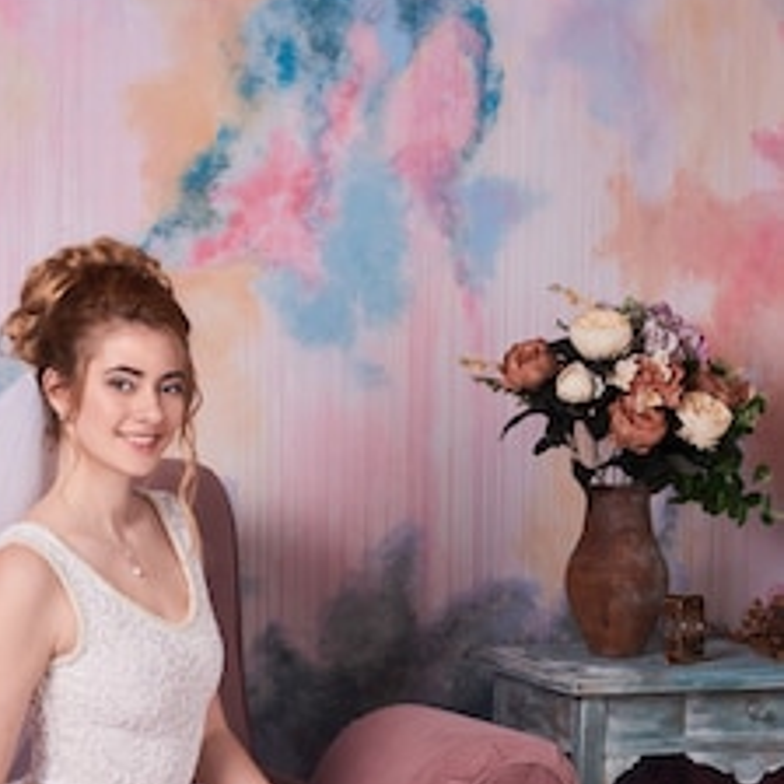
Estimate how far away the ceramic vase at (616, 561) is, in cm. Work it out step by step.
Edges: (616, 486), (616, 658)
Real size ≈ 26.4 cm
Apparent size = 658 - 486 = 172 px
Focal length ≈ 2770 px
Distance from the camera = focal length · real size / apparent size = 2770 · 26.4 / 172 = 425.2 cm
